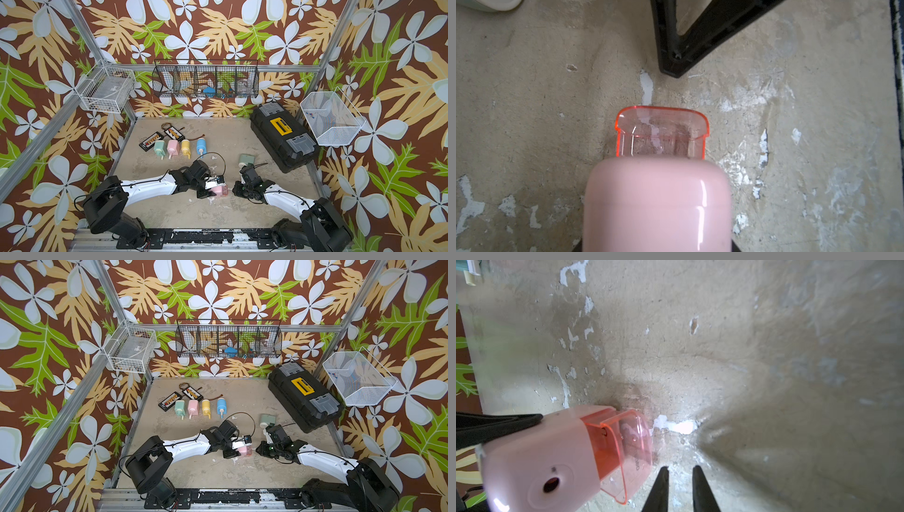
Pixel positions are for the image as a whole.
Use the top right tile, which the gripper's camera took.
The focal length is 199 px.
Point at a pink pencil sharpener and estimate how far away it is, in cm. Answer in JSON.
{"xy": [656, 231], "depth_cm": 6.2}
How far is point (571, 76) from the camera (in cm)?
16.4
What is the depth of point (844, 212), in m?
0.136
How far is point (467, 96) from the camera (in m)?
0.167
